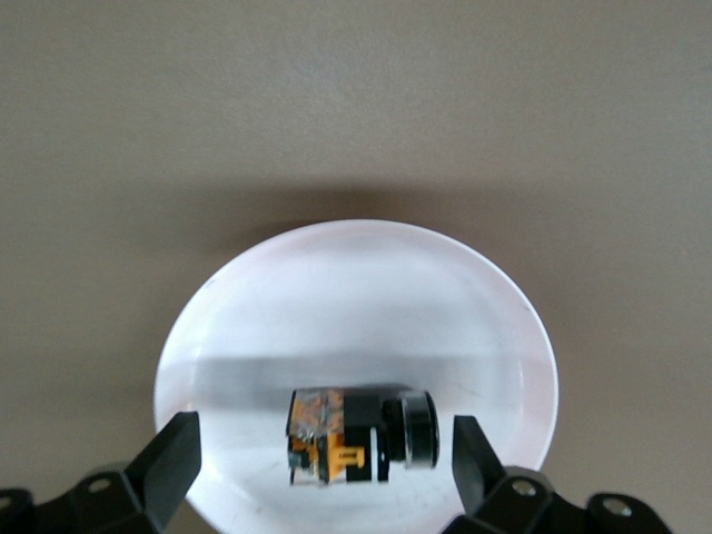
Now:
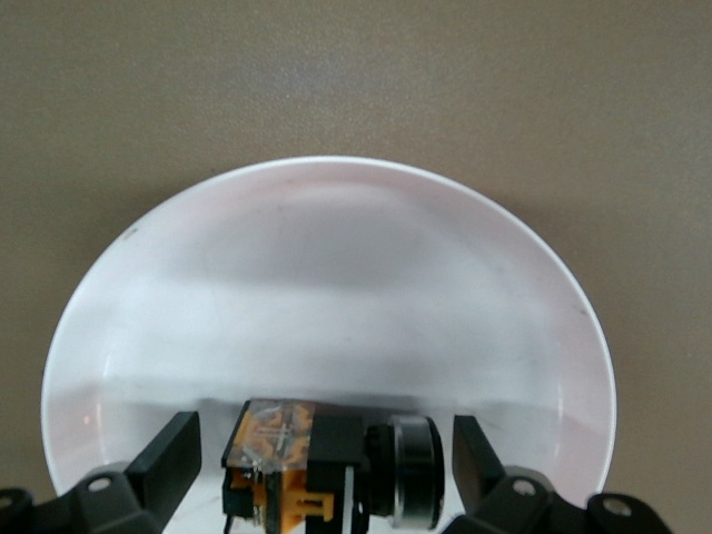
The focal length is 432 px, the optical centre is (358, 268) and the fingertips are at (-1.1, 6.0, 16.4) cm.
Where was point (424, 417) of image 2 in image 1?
[422, 392]
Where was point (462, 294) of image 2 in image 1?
[442, 300]
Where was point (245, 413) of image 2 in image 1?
[294, 399]
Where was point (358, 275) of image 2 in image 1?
[367, 294]
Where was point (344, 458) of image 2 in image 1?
[368, 423]
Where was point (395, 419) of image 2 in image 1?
[402, 395]
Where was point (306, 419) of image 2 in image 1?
[338, 400]
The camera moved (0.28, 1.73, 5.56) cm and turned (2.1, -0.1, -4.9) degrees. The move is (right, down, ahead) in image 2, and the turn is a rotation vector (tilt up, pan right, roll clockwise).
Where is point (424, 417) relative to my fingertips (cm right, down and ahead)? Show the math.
Same point in image 1: (422, 392)
Lens distortion: small
Corrected for the turn = (422, 392) rotated by (-2.1, 0.1, 4.9) degrees = (412, 414)
Parallax in x = 412 - 424 = -12 px
Pixels from centre = 412 - 358 = 54 px
Depth = (focal length × move right - pixels from centre × move ahead) / parallax = (432 × 0.28 - 54 × 5.56) / (-12) = (120.96 - 300.24) / (-12) = -179.28 / (-12) = 14.9 cm
Right of the camera = (x - centre x) × depth / focal length = (424 - 358) × 14.9 / 432 = 2.3 cm
Down from the camera = (y - centre y) × depth / focal length = (417 - 268) × 14.9 / 432 = 5.1 cm
From the fingertips = (right, down, depth) - fingertips = (2.3, 5.1, 14.9) - (-1.1, 6.0, 16.4) = (3.4, -0.9, -1.5) cm
Would closing now pinch that exact spot? maybe
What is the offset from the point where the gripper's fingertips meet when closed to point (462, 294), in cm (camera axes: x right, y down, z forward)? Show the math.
Same point in image 1: (442, 300)
Lens distortion: small
Corrected for the turn = (442, 300) rotated by (-2.1, 0.1, 4.9) degrees = (439, 323)
Parallax in y = 323 - 294 = 29 px
Pixels from centre = 323 - 268 = 55 px
Depth = (focal length × move down - pixels from centre × move ahead) / parallax = (432 × 1.73 - 55 × 5.56) / 29 = (747.36 - 305.8) / 29 = 441.56 / 29 = 15.2 cm
Right of the camera = (x - centre x) × depth / focal length = (462 - 358) × 15.2 / 432 = 3.7 cm
Down from the camera = (y - centre y) × depth / focal length = (294 - 268) × 15.2 / 432 = 0.9 cm
From the fingertips = (right, down, depth) - fingertips = (3.7, 0.9, 15.2) - (-1.1, 6.0, 16.4) = (4.8, -5.1, -1.2) cm
Would closing now pinch that exact spot? no
